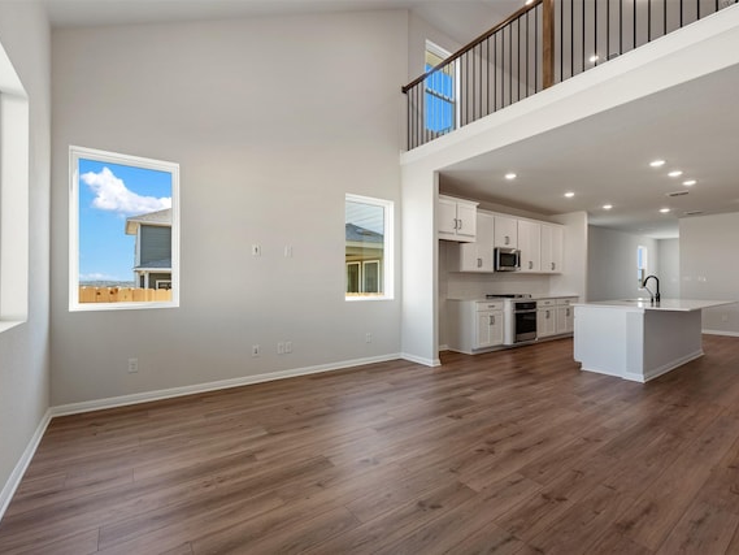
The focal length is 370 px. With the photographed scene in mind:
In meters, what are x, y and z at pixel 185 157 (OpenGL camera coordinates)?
(-1.83, 1.19, -3.71)

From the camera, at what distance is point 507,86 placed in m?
7.84

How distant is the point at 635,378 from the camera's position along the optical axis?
4246mm

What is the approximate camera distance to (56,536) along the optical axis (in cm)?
170

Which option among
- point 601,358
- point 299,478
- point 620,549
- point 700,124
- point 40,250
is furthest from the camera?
point 601,358

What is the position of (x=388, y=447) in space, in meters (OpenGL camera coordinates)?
(0.13, -1.17, -2.59)

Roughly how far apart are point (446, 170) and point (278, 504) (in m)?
4.12

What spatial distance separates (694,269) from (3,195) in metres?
11.2

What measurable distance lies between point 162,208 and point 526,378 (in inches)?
171

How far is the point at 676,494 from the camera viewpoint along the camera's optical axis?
203 cm

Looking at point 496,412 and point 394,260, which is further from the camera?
point 394,260

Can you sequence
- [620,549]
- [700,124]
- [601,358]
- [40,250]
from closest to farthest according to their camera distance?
[620,549] → [40,250] → [700,124] → [601,358]

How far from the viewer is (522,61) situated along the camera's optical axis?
7.74 meters

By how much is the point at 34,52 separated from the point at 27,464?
273 centimetres

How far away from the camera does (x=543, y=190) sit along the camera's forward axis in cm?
593

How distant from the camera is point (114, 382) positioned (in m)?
3.37

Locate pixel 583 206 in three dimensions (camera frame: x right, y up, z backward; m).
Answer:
(4.05, 1.35, -7.13)

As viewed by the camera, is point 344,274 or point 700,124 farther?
point 344,274

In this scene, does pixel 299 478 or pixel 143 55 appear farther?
pixel 143 55

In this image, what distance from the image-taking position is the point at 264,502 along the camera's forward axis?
1960 millimetres

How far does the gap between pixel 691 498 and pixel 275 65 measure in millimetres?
5071

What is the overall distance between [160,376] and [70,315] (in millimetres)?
923

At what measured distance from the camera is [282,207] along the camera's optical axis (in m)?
4.29
